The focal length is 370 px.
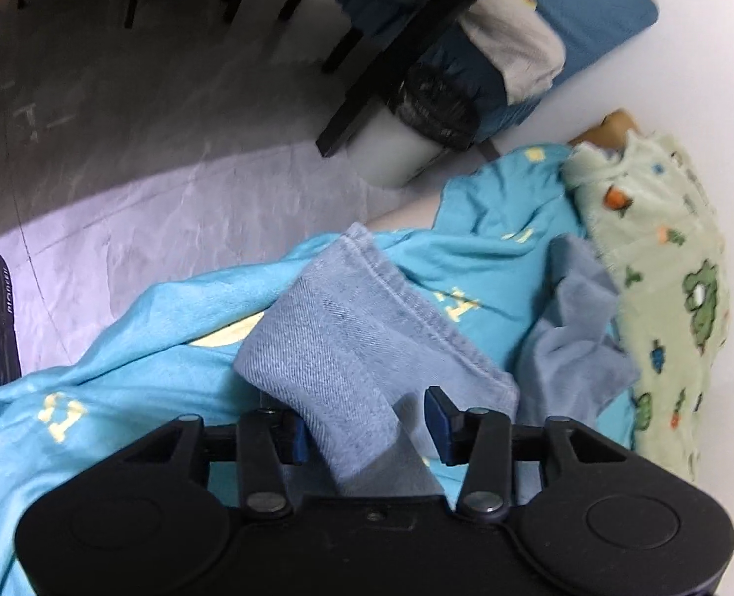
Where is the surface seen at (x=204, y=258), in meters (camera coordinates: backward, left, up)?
(-0.598, 0.284, 0.070)

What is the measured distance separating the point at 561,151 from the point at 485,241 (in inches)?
21.42

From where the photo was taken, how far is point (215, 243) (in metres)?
0.616

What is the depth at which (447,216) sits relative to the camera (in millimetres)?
382

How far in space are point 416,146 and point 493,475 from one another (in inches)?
30.20

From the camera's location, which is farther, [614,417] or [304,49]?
[304,49]

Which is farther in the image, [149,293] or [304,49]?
[304,49]

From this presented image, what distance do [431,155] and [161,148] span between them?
1.890ft

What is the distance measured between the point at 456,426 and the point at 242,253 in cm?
60.3

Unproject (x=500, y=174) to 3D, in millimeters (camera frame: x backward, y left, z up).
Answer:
(-503, -198, 186)

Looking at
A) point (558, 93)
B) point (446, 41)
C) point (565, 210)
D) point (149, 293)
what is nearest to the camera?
point (149, 293)

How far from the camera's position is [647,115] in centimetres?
75.3

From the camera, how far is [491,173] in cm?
50.8

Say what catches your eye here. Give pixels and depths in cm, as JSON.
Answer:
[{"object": "turquoise sheet", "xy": [120, 325], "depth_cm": 19.3}]

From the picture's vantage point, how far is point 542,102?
96.6 centimetres

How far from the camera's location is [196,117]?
66.5cm

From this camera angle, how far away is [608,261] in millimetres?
517

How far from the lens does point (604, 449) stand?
0.226 feet
